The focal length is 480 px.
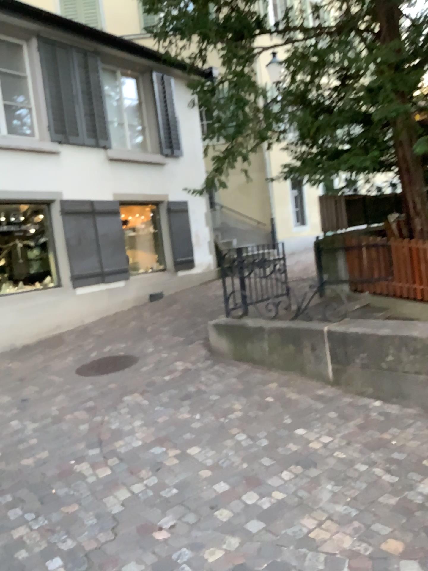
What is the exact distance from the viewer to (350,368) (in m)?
4.22

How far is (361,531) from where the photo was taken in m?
2.35

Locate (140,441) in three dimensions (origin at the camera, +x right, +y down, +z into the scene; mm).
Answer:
(-528, 1181, 3496)

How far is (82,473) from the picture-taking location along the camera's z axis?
3125 mm

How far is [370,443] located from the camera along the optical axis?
10.5 ft

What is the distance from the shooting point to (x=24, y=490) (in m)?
2.97

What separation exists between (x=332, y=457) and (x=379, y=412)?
82cm

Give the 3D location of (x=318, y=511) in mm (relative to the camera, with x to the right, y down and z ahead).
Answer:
(555, 1215, 2523)

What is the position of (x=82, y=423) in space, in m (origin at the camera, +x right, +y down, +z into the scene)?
(-1.06, 1.18, 3.92)

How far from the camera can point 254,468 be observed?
3000mm

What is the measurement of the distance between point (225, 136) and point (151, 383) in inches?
96.3

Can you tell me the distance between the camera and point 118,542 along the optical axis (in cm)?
241

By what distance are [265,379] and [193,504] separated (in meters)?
2.03

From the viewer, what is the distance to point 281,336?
4852 millimetres

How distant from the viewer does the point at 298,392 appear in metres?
4.19

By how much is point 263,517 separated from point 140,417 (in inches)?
65.8
